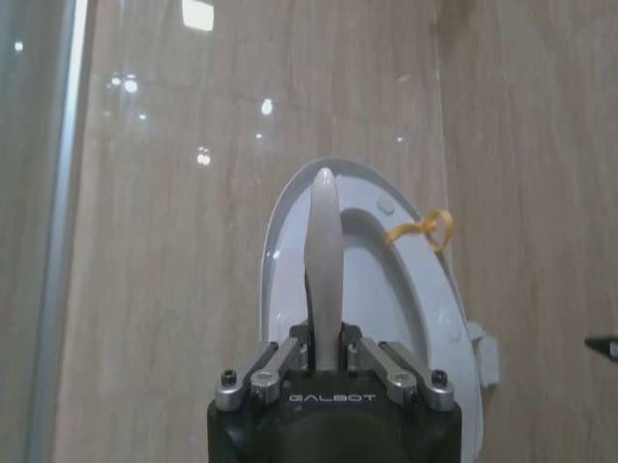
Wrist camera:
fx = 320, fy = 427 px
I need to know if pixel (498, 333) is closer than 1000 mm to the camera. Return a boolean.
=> true
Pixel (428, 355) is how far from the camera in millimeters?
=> around 537 mm
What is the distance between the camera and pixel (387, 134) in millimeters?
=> around 1008 mm
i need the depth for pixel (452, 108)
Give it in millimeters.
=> around 1071 mm
